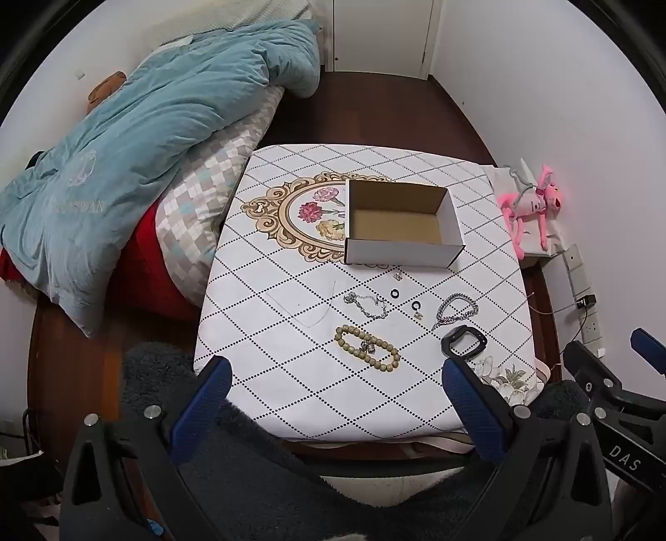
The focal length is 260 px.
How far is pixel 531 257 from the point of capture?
0.76m

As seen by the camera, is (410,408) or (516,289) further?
(516,289)

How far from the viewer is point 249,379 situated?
32.8cm

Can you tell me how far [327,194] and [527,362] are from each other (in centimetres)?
47.7

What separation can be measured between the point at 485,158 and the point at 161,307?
1651 mm

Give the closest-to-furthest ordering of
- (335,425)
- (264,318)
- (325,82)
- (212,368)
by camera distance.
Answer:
(212,368), (335,425), (264,318), (325,82)

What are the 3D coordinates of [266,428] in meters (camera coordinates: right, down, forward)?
(-0.096, 0.200, 0.301)

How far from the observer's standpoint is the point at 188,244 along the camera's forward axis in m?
0.41

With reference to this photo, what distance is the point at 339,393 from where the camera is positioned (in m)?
0.32

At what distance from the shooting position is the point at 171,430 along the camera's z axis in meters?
0.06

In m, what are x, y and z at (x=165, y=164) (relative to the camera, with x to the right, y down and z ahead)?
(-0.335, -0.234, 0.380)

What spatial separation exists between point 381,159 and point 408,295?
320 mm

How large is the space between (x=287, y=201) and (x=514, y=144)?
115.0 cm

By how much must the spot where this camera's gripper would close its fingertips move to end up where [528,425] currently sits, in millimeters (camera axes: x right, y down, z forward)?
(63, 12, -75)

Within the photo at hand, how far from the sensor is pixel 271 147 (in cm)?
53.3

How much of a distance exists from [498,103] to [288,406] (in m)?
1.56

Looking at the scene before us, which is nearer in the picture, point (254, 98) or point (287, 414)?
point (287, 414)

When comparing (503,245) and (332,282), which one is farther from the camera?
(503,245)

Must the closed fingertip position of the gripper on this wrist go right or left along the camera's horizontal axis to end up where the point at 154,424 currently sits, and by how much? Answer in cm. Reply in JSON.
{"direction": "left", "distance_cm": 5.7}

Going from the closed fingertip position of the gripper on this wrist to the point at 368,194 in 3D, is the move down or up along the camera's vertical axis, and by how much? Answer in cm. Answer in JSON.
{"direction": "up", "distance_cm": 18.5}

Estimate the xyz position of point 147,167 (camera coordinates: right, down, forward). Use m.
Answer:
(-0.350, -0.214, 0.343)

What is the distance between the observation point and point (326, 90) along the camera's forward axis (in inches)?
59.14

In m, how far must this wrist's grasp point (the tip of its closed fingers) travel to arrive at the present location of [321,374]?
0.22

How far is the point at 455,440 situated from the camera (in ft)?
1.11

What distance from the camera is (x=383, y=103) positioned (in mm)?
1425

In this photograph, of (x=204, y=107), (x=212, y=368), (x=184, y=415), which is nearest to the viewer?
(x=184, y=415)

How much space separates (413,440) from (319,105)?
179.2 cm
